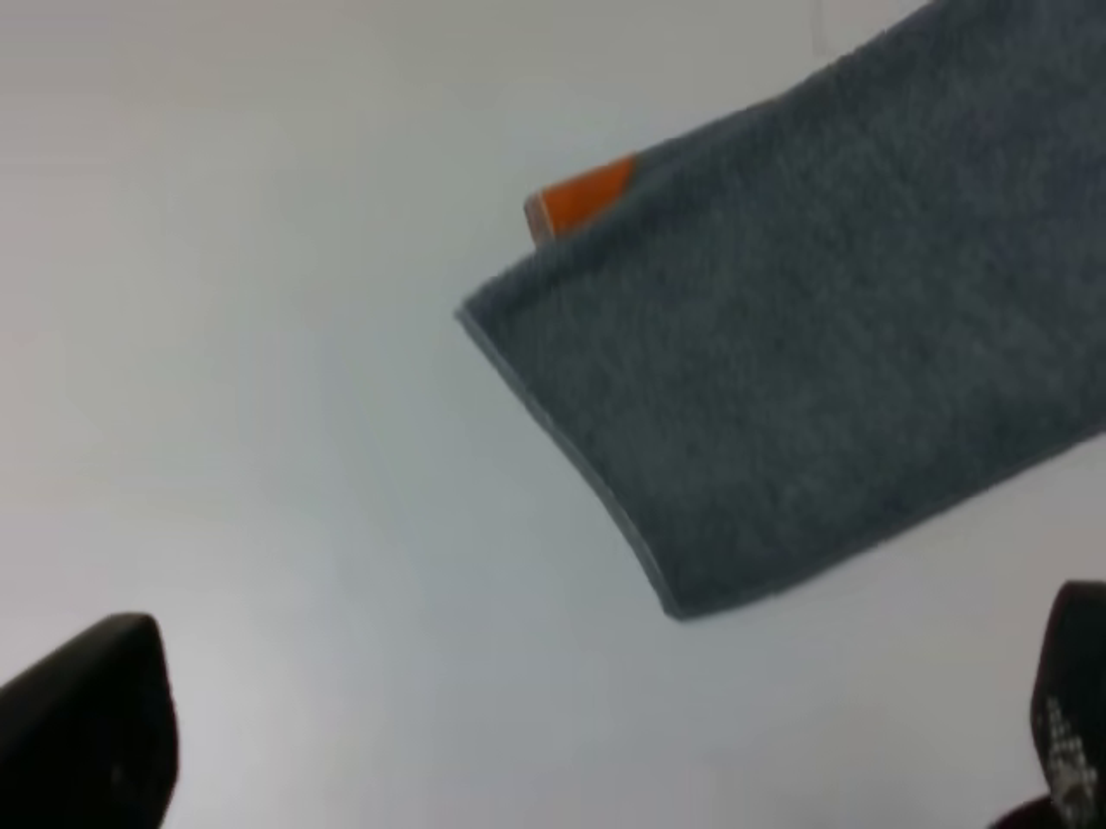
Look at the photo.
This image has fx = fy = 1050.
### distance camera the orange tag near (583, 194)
It's 37.5 cm away.

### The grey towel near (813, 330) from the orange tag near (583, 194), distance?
Estimated: 9.4 cm.

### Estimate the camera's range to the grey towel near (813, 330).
36.2 cm.

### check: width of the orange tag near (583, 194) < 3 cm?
Yes.

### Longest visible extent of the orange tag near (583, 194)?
4.0 cm end to end.

